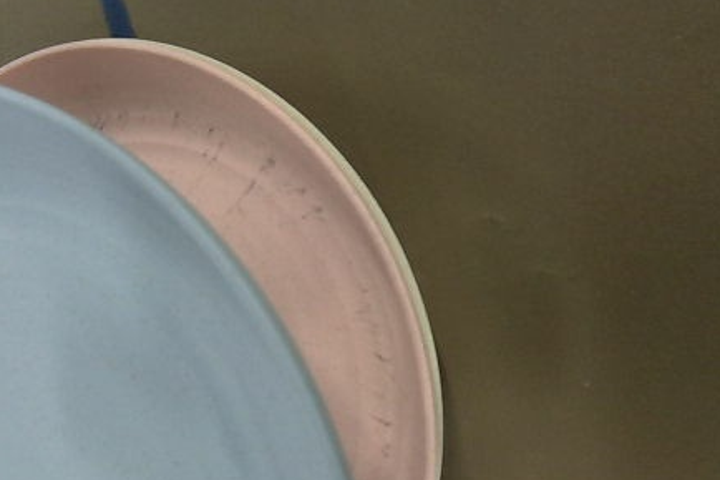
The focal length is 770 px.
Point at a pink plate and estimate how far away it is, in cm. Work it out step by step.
Position in the image: (302, 240)
Edges: (105, 40), (440, 473)
Span in pixels = sqrt((440 - 105)^2 + (473 - 40)^2) = 547 px
True span: about 16.3 cm
Distance from the camera = focal length * true span / span in pixels = 770 * 16.3 / 547 = 22.9 cm
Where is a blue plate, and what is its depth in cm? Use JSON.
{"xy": [20, 389], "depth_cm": 18.8}
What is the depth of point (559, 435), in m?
0.23
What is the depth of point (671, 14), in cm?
20.6
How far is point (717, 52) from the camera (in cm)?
20.2
